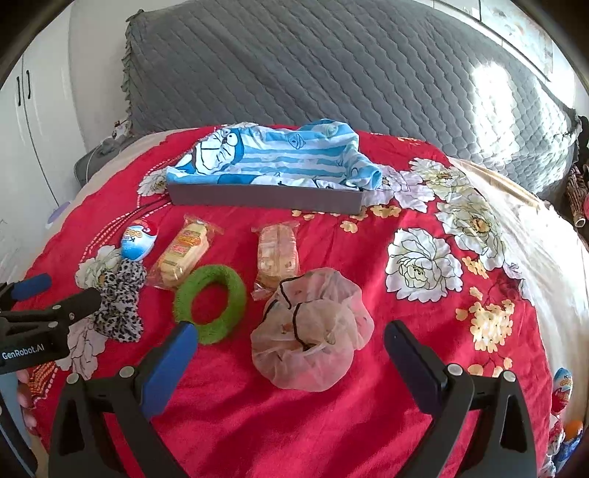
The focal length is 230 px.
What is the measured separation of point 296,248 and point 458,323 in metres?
0.19

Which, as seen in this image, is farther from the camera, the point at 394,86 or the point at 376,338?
the point at 394,86

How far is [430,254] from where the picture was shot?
24.1 cm

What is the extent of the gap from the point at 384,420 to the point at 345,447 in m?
0.04

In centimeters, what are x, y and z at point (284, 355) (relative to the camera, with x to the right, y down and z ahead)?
(-0.5, 6.8, 14.6)

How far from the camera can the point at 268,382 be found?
6.09 inches

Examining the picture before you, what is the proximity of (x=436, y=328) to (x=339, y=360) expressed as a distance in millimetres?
117

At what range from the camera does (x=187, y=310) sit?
190 millimetres

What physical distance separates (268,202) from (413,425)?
297 mm

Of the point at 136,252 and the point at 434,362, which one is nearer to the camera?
the point at 434,362

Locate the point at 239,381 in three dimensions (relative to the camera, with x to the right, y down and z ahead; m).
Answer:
(-0.041, 0.097, 0.154)

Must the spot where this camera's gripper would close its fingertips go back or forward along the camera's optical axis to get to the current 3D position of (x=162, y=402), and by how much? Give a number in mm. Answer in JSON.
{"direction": "back", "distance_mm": 64}

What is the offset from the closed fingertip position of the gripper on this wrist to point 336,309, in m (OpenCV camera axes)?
(0.028, -0.001, 0.019)

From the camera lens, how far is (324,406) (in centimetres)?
14.1

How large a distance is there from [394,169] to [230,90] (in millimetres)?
516

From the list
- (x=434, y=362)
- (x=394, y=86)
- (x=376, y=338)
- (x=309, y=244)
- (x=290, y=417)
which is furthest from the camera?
(x=394, y=86)

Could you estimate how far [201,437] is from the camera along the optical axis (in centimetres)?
11.8

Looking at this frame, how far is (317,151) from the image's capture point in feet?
1.29

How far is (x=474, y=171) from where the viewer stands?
1.426 ft

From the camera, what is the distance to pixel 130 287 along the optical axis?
191 millimetres

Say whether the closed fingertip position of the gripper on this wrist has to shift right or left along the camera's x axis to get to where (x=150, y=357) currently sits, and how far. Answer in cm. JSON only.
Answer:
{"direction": "left", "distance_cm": 5.8}

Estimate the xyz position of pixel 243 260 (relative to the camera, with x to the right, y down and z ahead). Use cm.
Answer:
(-5.2, 0.4, 23.8)

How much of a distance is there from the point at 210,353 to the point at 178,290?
0.07m

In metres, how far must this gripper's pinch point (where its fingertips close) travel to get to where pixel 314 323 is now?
0.02

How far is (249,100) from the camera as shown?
56.0cm

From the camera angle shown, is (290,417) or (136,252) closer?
(290,417)

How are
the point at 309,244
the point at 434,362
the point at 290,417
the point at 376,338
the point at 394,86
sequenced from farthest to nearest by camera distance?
1. the point at 394,86
2. the point at 309,244
3. the point at 376,338
4. the point at 290,417
5. the point at 434,362
